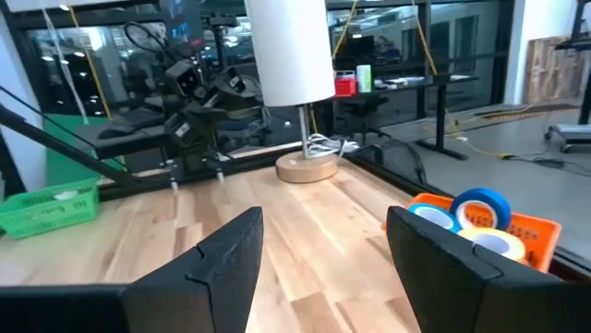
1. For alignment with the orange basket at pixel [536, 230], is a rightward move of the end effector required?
yes
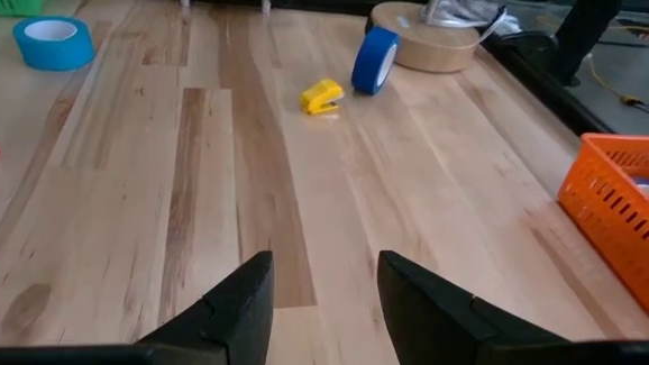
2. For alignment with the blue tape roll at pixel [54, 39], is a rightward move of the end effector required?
no
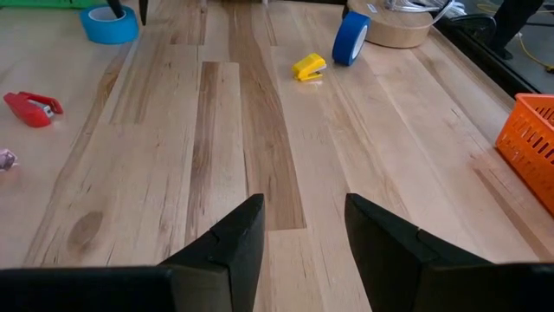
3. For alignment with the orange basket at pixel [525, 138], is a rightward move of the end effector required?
yes
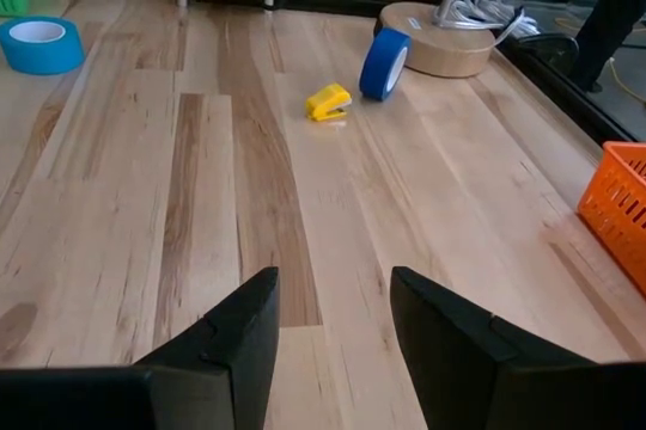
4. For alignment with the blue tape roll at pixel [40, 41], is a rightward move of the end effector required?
no
